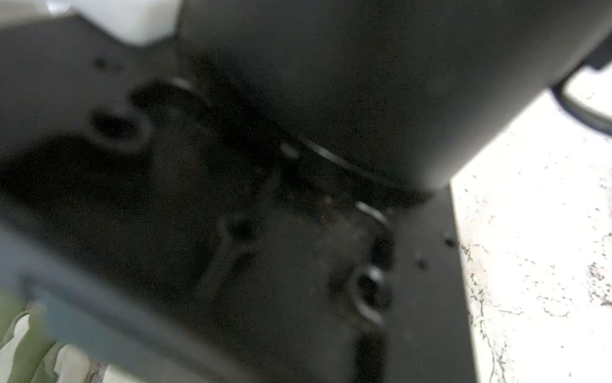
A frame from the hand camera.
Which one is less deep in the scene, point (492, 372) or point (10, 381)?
point (492, 372)
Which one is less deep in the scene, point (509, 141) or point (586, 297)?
point (586, 297)
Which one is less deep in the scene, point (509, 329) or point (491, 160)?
point (509, 329)
